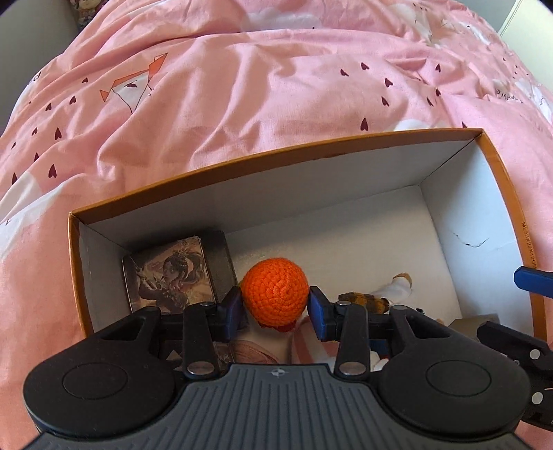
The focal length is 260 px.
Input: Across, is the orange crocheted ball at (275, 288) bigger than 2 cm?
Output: Yes.
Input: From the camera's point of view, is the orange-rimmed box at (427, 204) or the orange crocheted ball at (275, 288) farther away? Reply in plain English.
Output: The farther one is the orange-rimmed box.
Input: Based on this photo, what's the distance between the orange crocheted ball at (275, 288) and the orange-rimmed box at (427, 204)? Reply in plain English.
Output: Close to 21.3 cm.
